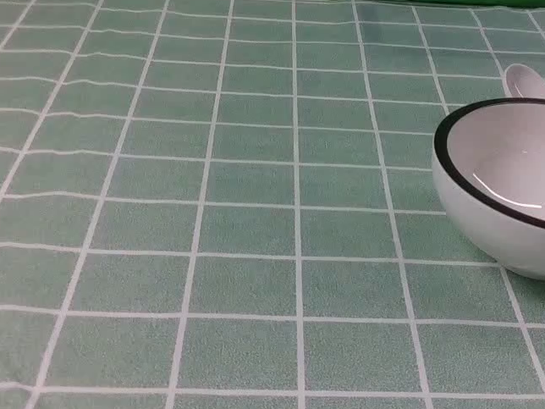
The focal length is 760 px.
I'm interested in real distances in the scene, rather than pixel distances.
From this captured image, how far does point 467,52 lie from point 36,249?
341 mm

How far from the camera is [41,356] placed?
1.017ft

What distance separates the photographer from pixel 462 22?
59.8 cm

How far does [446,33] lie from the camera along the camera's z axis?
57.8cm

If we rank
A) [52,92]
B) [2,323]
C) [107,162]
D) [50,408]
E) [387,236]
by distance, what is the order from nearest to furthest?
[50,408], [2,323], [387,236], [107,162], [52,92]

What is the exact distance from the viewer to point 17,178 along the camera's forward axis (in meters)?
0.41

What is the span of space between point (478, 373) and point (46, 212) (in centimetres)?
21.8

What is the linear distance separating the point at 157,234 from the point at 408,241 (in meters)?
0.12

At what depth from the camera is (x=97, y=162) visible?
1.383 ft

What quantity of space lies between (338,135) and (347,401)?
19.8 cm

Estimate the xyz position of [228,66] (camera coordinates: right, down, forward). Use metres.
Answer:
(-0.030, -0.093, 0.519)

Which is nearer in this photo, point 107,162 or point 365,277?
point 365,277

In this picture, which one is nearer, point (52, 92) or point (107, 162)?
point (107, 162)

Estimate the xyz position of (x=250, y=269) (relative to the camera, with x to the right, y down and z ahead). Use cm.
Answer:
(-1.0, 3.0, 35.3)

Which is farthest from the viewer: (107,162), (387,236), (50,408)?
(107,162)

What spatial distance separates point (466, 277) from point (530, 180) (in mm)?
64

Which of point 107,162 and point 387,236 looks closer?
point 387,236

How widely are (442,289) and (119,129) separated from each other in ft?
0.70

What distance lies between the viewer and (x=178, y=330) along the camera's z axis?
12.68 inches

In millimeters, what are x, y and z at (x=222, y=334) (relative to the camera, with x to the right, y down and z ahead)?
(-21, 54, 321)

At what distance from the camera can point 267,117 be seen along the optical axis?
1.530 ft

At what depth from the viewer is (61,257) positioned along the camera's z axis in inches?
14.10

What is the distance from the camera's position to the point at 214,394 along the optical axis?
0.29m
